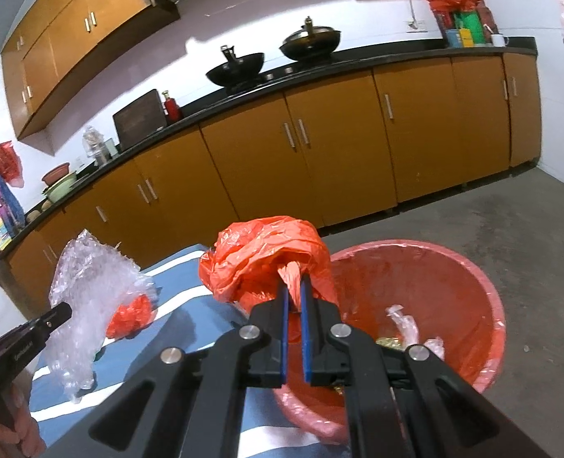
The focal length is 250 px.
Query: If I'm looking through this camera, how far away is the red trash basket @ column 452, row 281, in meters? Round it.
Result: Around 0.28 meters
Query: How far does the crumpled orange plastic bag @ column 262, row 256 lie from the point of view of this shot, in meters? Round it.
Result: Around 0.12 meters
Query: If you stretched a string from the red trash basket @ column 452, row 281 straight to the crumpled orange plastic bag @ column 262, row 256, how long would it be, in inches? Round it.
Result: Around 11 inches
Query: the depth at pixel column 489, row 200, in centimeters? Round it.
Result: Around 97 centimeters
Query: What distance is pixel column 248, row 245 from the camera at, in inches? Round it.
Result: Around 5 inches
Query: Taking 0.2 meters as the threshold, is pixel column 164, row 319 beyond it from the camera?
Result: Yes
